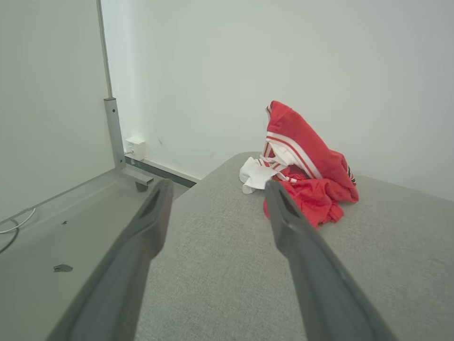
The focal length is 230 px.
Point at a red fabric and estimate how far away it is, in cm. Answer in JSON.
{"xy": [316, 193], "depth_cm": 32.2}
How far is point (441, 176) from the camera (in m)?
0.558
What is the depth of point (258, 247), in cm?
30.2
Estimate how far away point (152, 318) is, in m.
0.237
